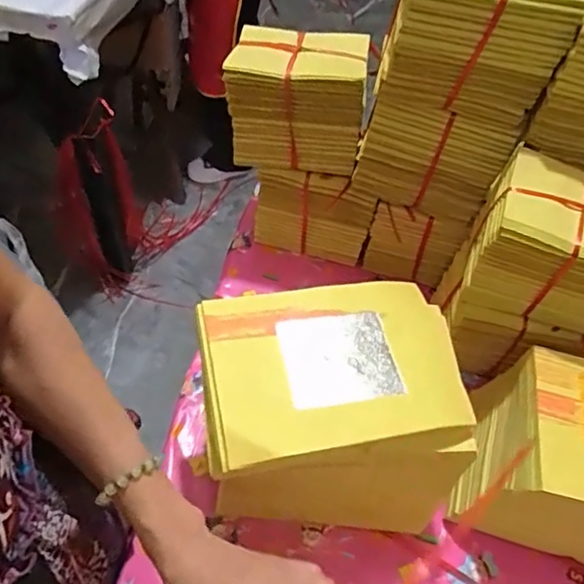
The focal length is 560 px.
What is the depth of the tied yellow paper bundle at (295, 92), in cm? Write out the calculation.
Endpoints: (295, 31), (295, 170)
Actual size ~ 17.5 cm
Apparent size = 170 - 31 = 139 px
Depth = focal length * actual size / apparent size = 560 * 17.5 / 139 = 70.5 cm
